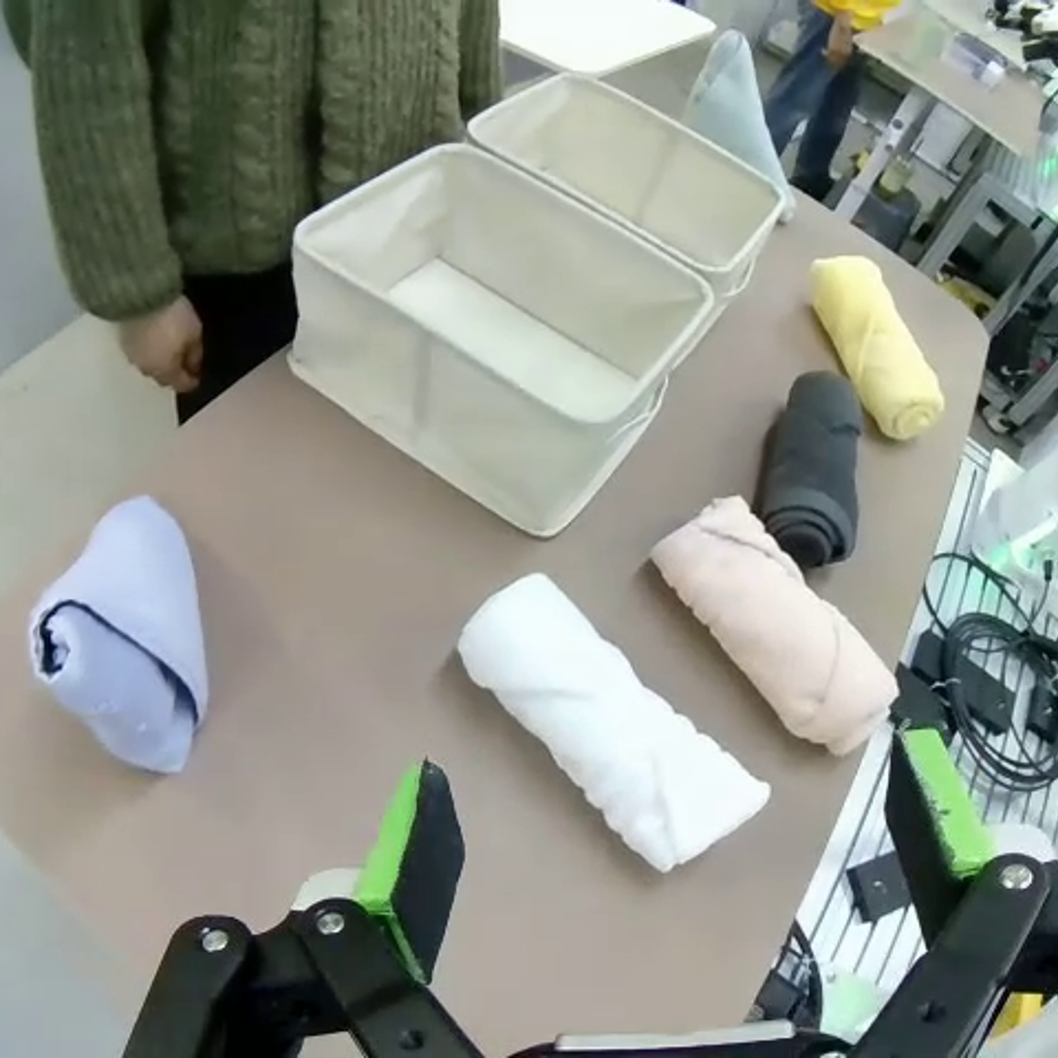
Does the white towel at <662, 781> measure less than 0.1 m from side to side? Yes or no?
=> yes
